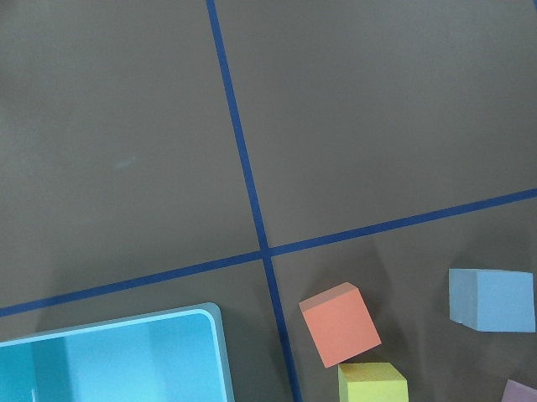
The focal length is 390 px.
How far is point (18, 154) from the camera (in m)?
0.47
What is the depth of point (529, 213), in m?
0.46
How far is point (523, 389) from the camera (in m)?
0.42
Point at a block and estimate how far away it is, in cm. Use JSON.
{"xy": [341, 328], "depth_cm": 39.3}
